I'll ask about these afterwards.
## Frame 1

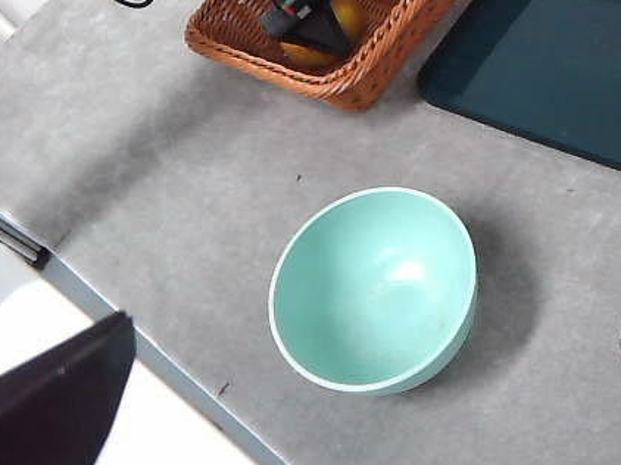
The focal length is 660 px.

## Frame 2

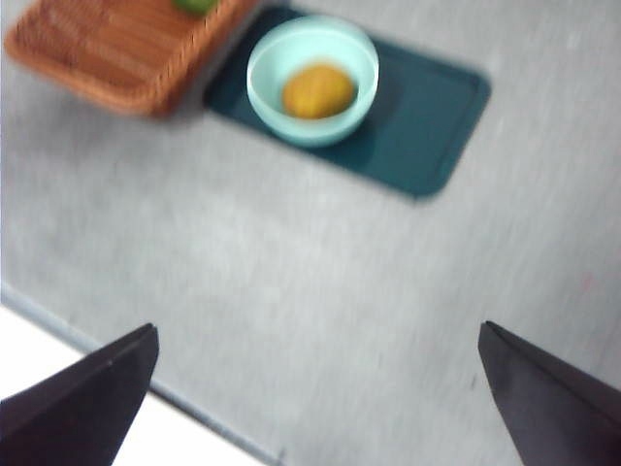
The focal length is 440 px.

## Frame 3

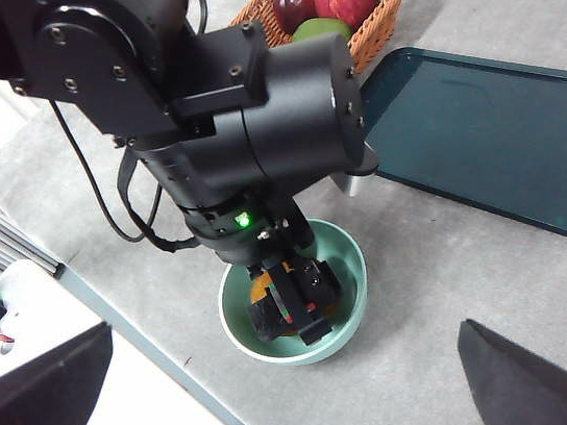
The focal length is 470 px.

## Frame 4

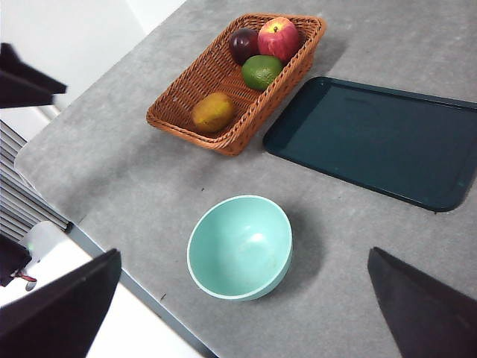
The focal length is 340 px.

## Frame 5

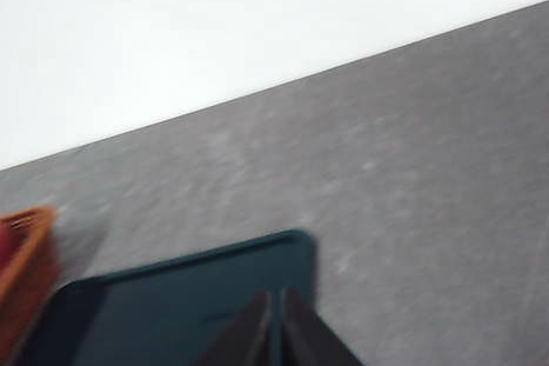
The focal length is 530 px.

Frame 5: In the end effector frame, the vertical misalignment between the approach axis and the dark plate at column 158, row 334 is 20cm down.
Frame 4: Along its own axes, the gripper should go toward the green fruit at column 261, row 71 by 3cm to the right and 4cm up.
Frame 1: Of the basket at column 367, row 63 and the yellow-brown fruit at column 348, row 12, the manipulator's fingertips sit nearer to the basket.
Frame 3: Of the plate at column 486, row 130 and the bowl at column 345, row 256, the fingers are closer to the bowl.
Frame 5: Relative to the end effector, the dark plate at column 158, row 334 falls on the left.
